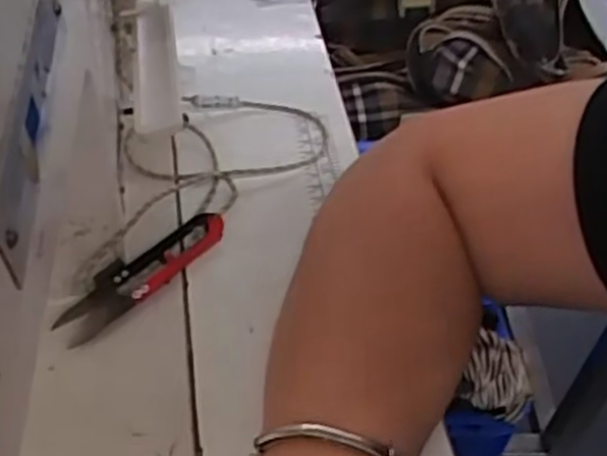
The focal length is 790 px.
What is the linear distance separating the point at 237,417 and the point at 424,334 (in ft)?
0.308

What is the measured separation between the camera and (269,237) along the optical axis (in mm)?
431

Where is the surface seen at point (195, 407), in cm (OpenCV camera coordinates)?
(-5.0, 8.2, 35.9)

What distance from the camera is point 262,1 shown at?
0.595 metres

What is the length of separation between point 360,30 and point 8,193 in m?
0.548

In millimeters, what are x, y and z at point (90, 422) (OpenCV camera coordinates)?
(-94, 86, 343)

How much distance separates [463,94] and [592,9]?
0.199 meters

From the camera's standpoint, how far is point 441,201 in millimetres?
359

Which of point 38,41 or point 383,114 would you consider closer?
point 38,41

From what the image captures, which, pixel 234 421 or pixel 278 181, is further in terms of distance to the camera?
pixel 278 181

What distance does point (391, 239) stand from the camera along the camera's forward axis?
0.358 metres

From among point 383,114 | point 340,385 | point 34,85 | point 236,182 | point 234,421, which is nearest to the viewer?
point 34,85

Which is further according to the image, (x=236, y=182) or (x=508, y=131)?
(x=236, y=182)

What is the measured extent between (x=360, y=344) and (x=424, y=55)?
355mm

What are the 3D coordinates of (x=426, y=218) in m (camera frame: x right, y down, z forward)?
(0.055, -0.004, 0.358)

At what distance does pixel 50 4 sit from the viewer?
0.231 metres

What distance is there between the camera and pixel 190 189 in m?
0.449

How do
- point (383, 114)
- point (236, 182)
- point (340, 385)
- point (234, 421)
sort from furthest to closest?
point (383, 114) → point (236, 182) → point (234, 421) → point (340, 385)

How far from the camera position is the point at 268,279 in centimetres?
41.1

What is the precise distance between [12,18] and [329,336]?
18.7cm

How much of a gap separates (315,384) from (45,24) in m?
0.168

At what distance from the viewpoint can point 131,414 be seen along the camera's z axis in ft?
1.147

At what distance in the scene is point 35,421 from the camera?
1.118 feet
